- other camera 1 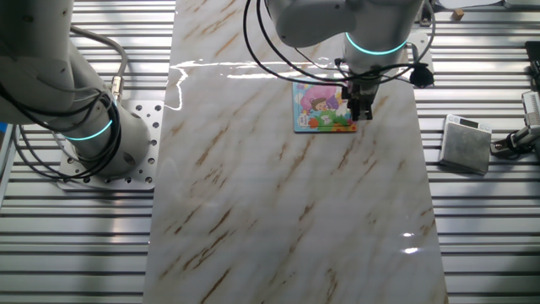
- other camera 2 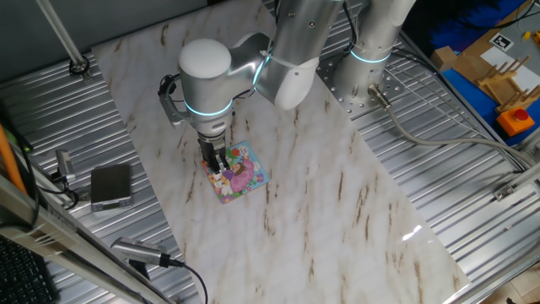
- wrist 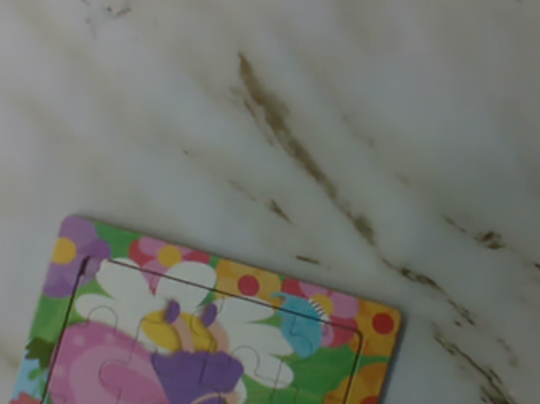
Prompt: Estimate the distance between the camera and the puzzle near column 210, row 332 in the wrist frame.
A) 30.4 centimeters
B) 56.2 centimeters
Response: A) 30.4 centimeters

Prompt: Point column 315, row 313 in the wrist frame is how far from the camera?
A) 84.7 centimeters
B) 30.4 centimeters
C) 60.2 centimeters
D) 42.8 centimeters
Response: B) 30.4 centimeters

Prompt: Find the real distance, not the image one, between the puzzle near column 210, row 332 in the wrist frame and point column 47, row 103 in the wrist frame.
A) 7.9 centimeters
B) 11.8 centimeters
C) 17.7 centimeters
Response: B) 11.8 centimeters

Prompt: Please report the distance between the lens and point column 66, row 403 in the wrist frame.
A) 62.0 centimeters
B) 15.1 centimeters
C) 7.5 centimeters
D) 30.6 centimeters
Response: D) 30.6 centimeters

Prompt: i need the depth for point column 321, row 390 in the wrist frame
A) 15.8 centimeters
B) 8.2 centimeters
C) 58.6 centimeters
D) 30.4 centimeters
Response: D) 30.4 centimeters

